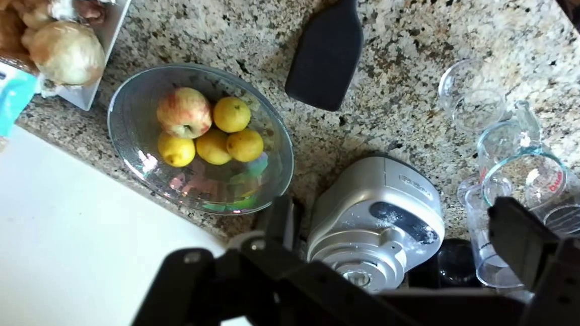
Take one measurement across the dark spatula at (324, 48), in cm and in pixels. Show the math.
True span ≈ 9.1 cm
Edges: (299, 41), (358, 59)
Apparent span = √((358 − 299)² + (59 − 41)²) = 62 px
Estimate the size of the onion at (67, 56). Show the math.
True span ≈ 8.7 cm
Edges: (67, 21), (67, 84)
Apparent span = 84 − 21 = 63 px
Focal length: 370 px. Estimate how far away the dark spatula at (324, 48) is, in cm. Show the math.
Distance = focal length × true span / apparent span = 370 × 9.1 / 62 = 54.3 cm
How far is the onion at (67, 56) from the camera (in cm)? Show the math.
Distance = focal length × true span / apparent span = 370 × 8.7 / 63 = 51.1 cm
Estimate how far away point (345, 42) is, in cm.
53.9
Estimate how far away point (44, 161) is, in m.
0.593
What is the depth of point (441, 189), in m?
0.731
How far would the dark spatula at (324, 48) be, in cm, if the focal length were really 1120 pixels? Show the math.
Distance = focal length × true span / apparent span = 1120 × 9.1 / 62 = 164.4 cm
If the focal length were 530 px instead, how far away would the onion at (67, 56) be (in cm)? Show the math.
Distance = focal length × true span / apparent span = 530 × 8.7 / 63 = 73.2 cm
